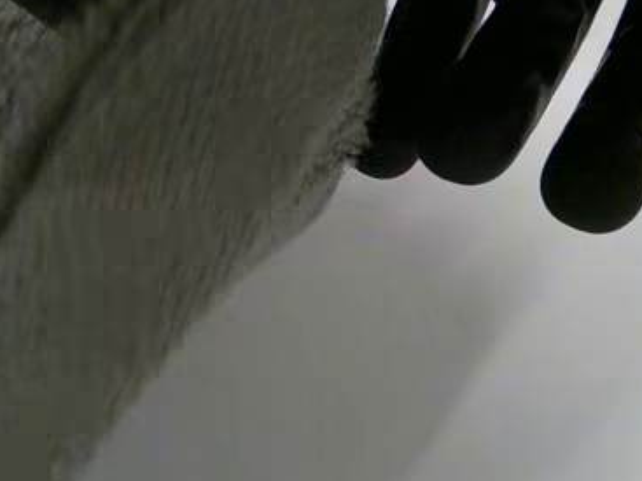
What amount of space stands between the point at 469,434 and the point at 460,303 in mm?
47

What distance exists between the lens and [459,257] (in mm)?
253

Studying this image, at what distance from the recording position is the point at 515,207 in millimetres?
275

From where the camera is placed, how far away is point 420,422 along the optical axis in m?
0.21

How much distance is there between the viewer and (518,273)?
10.11 inches

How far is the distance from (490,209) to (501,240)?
15 mm

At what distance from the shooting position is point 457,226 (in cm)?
26.0

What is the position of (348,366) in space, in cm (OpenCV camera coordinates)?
(0.9, 4.0, 21.8)

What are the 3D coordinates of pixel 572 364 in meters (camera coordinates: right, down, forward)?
(0.091, 0.045, 0.241)

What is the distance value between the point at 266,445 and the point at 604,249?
6.36 inches

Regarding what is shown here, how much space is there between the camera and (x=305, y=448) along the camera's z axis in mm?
202

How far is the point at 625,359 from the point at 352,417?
0.11 m

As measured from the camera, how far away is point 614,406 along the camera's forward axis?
0.777ft

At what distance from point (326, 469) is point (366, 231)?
0.08 metres

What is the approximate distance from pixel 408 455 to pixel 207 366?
0.07 meters

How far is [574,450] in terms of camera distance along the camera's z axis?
224mm

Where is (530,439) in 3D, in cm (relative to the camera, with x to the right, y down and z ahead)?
(6.9, 6.5, 22.2)

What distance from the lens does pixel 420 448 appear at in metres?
0.21
